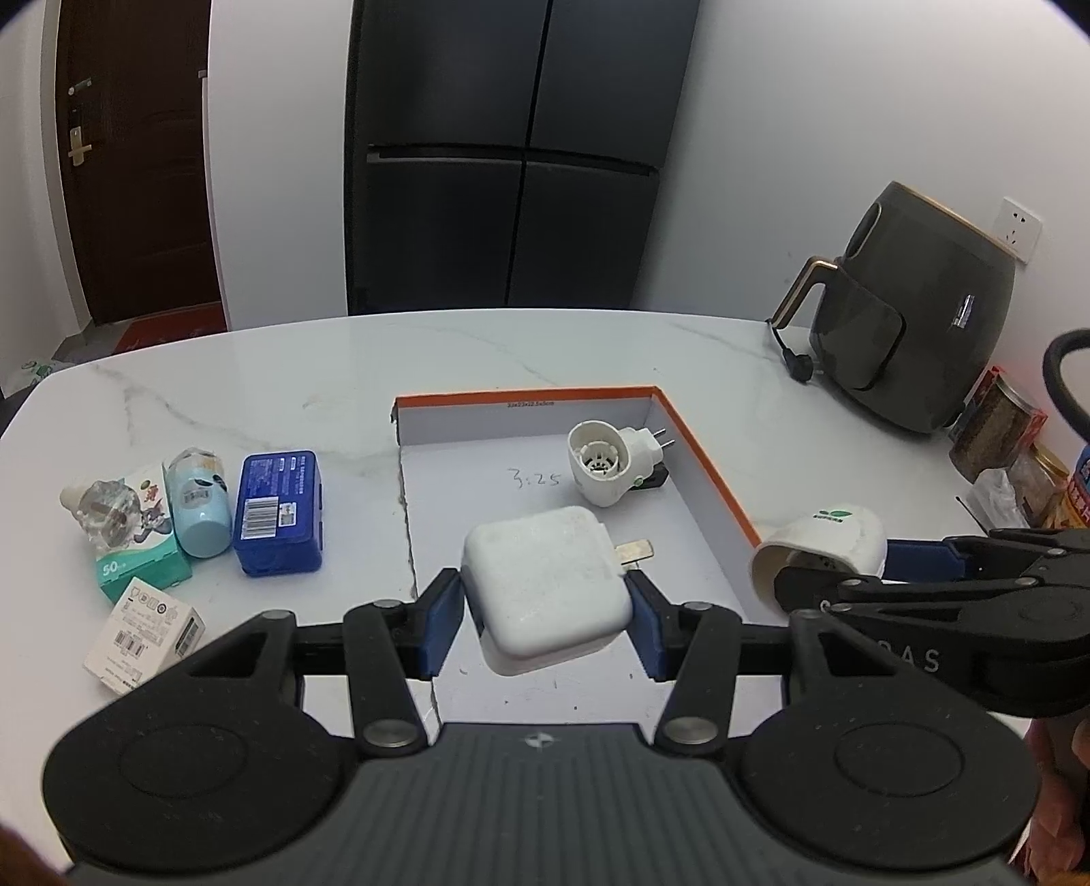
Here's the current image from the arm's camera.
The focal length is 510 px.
### Tell me how wide the white square adapter is.
roughly 4.2 centimeters

### Can you see whether the teal box or the white square adapter is farther from the camera?
the teal box

